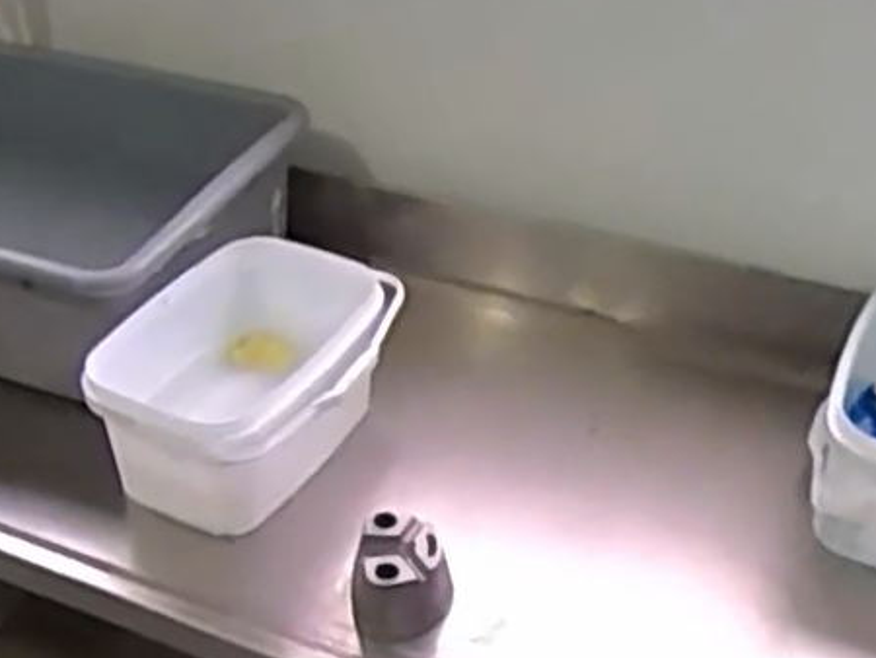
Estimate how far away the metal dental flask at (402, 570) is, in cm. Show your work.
Endpoints: (393, 511), (393, 648)
Actual size ≈ 11.7 cm
Size in pixels = 648 - 511 = 137 px
Focal length ≈ 1260 px
Depth = focal length × actual size / size in pixels = 1260 × 11.7 / 137 = 107.6 cm
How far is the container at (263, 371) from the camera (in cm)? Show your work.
Endpoints: (368, 266), (132, 502)
Actual size ≈ 31.7 cm
Size in pixels = √((368 - 132)² + (502 - 266)²) = 334 px
Depth = focal length × actual size / size in pixels = 1260 × 31.7 / 334 = 119.6 cm
